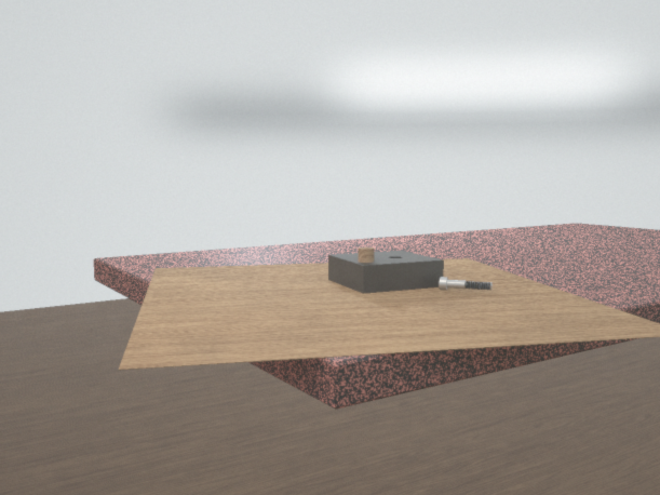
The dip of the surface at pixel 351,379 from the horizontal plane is 90°.
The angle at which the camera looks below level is 7°.
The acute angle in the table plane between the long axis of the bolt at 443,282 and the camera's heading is 69°.
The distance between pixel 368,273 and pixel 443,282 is 7.1 centimetres.
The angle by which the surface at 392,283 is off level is 90°.
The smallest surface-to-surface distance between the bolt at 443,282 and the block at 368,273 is 0.8 centimetres.
